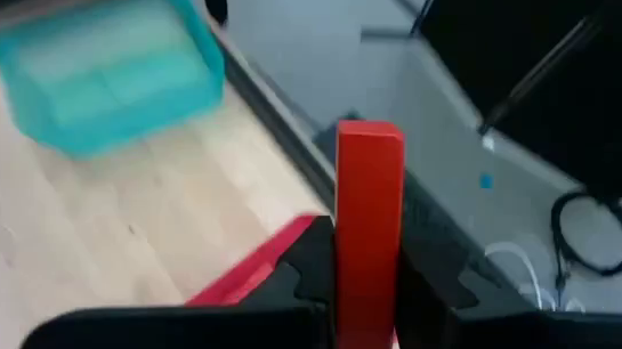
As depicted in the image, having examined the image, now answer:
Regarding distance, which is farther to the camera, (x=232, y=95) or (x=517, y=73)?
(x=517, y=73)

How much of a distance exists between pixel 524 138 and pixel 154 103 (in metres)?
1.363

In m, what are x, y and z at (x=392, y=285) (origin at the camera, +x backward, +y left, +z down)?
(-0.083, -0.018, 0.025)

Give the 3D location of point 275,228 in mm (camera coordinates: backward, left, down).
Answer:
(-372, 35, 54)

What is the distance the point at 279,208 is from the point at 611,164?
4.281 feet

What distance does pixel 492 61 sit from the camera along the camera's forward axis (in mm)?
1268

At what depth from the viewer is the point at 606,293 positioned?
3.867 ft

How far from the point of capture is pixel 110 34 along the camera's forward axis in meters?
0.420

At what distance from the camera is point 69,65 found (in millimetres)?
414

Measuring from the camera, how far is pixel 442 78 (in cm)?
156.0

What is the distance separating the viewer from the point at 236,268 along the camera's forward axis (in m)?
0.304

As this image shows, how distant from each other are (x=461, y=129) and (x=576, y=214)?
51.3 cm

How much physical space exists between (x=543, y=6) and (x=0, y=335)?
1.313 meters

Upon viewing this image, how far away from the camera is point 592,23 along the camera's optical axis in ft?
2.991

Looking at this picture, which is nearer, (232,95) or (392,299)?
(392,299)

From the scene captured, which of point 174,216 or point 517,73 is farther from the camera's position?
point 517,73

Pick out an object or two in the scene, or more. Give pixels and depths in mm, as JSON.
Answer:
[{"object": "red block", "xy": [369, 228], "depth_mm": 81}]

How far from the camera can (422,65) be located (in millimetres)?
1581
